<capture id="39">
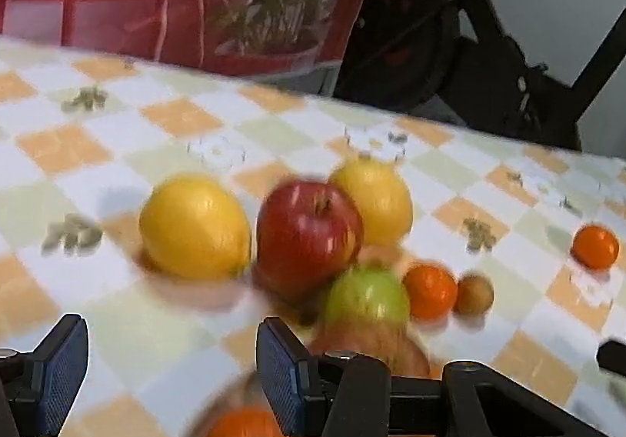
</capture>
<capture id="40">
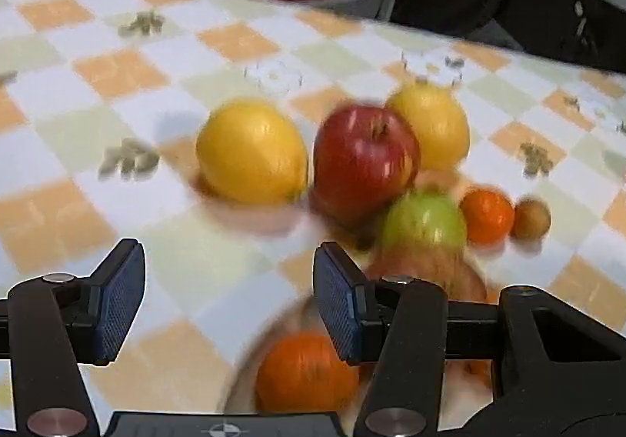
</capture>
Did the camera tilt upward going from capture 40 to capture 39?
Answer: Yes
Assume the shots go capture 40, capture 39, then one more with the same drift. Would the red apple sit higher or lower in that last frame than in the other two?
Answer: Lower
